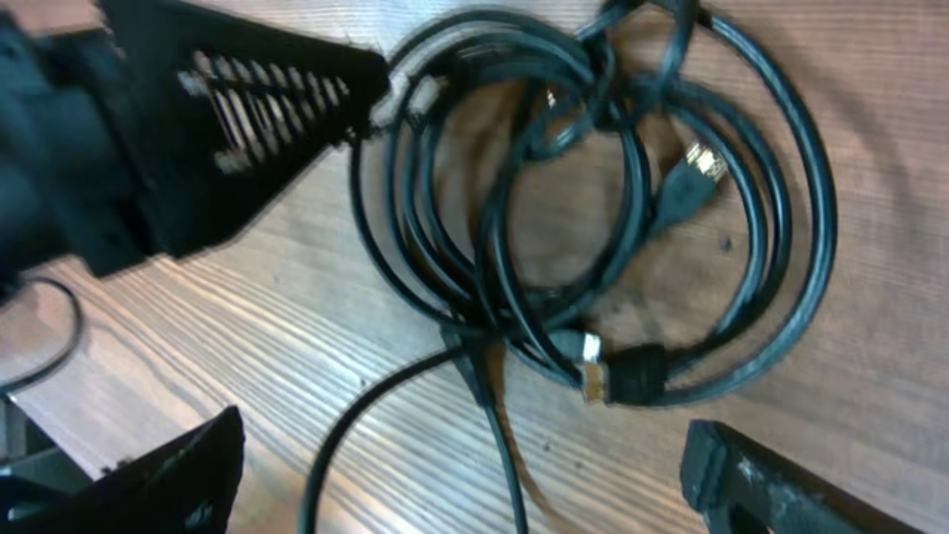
Give your best guess for how wide the small plug at pixel [690, 184] is. (Unit: millimetres) A rough figure will do. Answer: 16
Estimate how far from the lens the small plug at pixel [690, 184] is. (Unit: millimetres) A rough figure will do. Answer: 171
From the image, estimate how long the small plug at pixel [690, 184] really is. (Unit: millimetres) A rough figure will do. Answer: 36
